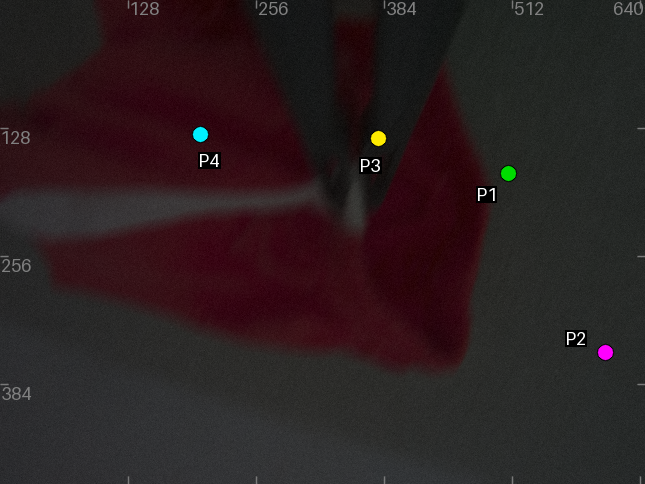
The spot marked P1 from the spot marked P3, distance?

Roughly 8.0 cm in a straight line.

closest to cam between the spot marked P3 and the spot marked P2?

The spot marked P3 sits closer.

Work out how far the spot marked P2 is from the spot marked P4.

That's roughly 21.6 cm.

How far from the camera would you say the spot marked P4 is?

It's roughly 14.3 cm from the lens.

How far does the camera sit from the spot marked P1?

It's 12.6 cm away.

